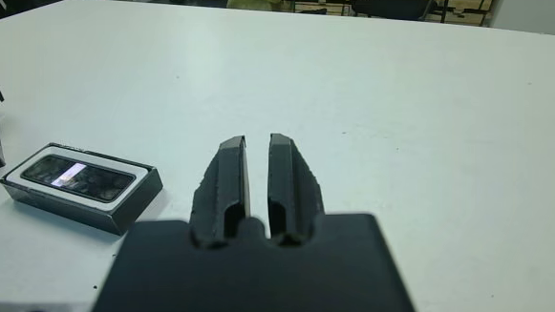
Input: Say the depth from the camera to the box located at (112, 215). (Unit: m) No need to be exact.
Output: Its depth is about 0.18 m.
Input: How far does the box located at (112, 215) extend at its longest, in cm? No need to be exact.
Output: Maybe 11 cm.
